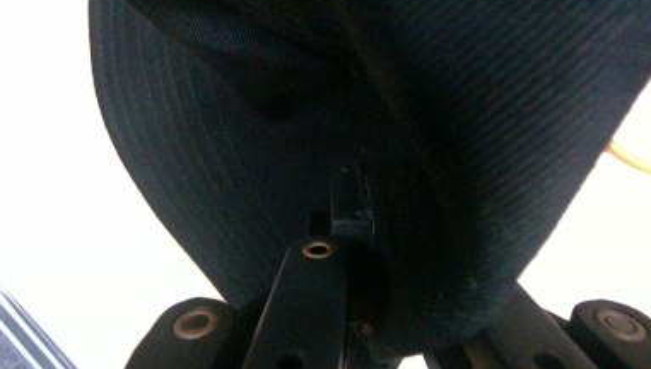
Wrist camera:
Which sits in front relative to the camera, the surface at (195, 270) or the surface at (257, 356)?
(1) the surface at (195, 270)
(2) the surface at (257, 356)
2
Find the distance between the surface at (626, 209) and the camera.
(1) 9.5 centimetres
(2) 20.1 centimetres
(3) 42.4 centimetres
2
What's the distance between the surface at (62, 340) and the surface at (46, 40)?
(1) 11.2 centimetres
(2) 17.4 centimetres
2
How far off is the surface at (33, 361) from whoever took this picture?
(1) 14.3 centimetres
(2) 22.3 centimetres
2
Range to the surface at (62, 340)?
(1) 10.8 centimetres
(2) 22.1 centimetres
2
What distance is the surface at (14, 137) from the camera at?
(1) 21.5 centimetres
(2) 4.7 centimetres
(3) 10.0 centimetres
1
